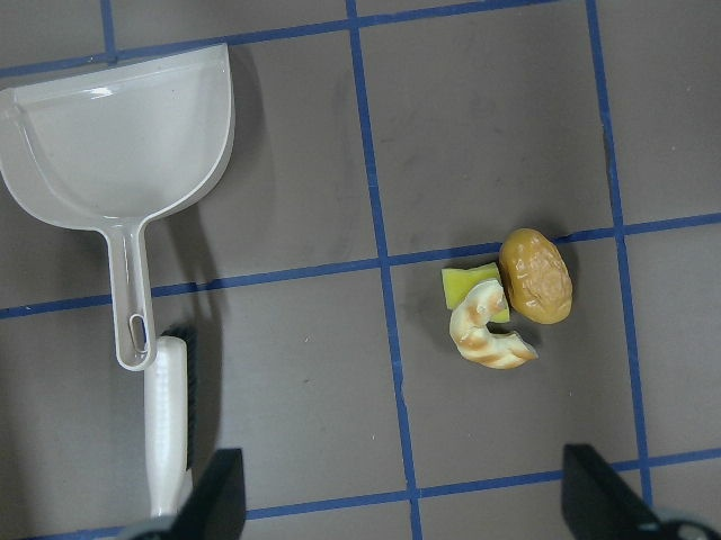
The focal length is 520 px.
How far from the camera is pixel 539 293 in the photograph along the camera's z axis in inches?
18.58

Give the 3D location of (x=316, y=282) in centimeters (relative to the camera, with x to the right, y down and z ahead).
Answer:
(-4.6, 1.1, 52.2)

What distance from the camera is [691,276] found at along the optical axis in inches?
20.53

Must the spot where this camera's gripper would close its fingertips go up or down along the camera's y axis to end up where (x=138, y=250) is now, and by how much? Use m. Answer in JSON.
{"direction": "up", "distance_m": 0.076}

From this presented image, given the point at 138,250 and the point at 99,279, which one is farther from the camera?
the point at 99,279

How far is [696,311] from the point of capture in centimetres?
52.3

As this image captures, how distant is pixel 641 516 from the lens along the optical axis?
4.36 inches

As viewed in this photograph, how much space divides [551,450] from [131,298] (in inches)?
16.83

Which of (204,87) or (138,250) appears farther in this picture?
(204,87)

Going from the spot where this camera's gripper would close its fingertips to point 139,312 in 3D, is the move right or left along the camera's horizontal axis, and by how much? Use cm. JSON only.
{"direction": "left", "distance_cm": 20.3}

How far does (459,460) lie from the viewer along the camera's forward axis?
0.528 metres

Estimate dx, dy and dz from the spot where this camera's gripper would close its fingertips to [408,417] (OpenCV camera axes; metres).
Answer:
(0.034, 0.090, 0.367)

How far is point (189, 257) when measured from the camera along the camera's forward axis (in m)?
0.522

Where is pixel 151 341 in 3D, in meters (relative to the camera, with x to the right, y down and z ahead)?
(-0.177, 0.059, 0.439)

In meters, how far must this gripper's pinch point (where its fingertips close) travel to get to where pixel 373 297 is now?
0.364

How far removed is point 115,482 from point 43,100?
388 mm

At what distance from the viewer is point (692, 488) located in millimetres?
528

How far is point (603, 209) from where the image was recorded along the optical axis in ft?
1.703

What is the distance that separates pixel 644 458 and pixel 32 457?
24.50 inches

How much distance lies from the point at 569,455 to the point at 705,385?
48.6cm

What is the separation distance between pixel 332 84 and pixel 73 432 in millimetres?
436

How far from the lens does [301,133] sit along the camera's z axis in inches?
20.35

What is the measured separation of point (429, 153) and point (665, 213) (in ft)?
0.794

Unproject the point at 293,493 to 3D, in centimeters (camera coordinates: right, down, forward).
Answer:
(-6.9, 22.5, 52.9)
